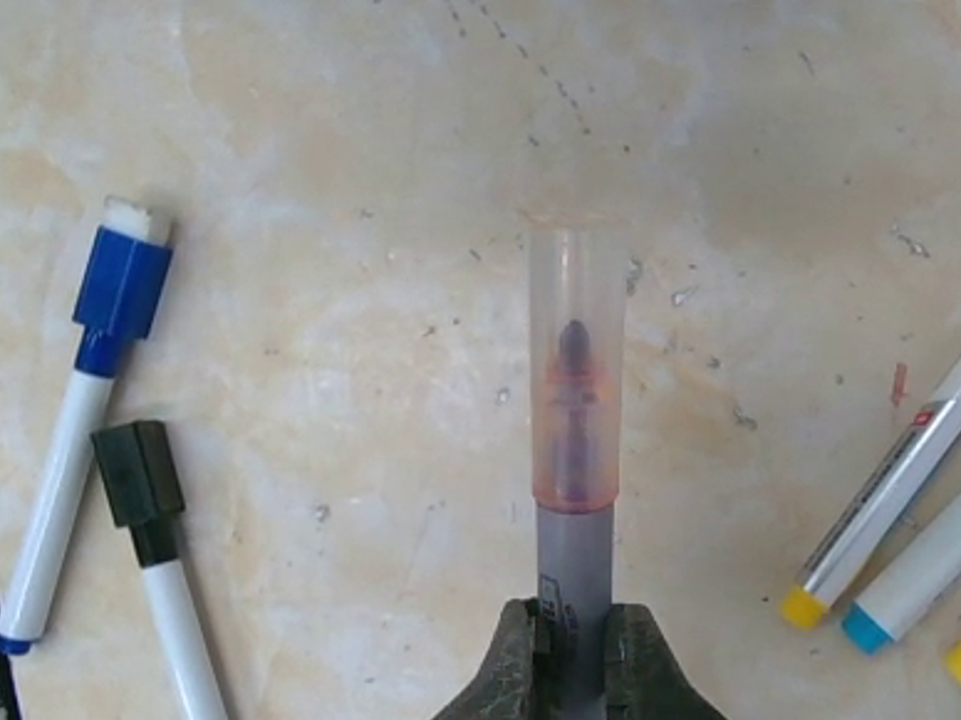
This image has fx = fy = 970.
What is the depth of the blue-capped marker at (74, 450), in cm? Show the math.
Physical span ≈ 11.0 cm
Edges: (17, 653), (144, 208)
Span in the image = √((144 - 17)² + (653 - 208)²) = 463 px
Distance from the camera = focal length · physical span / span in the image = 970 · 11.0 / 463 = 23.0 cm
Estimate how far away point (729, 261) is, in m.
0.219
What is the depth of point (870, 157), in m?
0.215
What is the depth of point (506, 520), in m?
0.227
